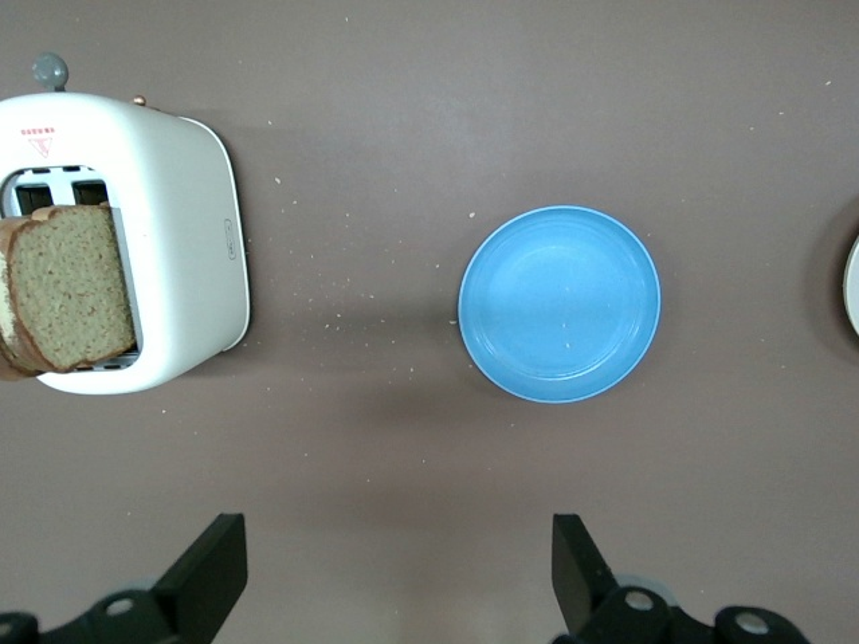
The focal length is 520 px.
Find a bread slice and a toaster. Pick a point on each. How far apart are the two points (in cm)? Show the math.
Bread slice: pixel (63, 295), depth ≈ 33.9 cm
Toaster: pixel (73, 148), depth ≈ 35.7 cm
Difference in the image plane ≈ 10.4 cm
Depth difference = 35.7 − 33.9 = 1.8 cm
Total distance = √(difference in the image plane² + depth difference²) = √(10.4² + 1.8²) = 10.6 cm
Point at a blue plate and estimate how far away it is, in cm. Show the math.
Location: (559, 295)
Edge pixels: (459, 303), (659, 303)
Size in the image = 659 − 459 = 200 px
Physical size ≈ 19.7 cm
Distance = focal length × physical size / size in the image = 520 × 19.7 / 200 = 51.2 cm
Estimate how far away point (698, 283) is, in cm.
52.6
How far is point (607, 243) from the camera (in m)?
0.51
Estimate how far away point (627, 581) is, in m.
0.61
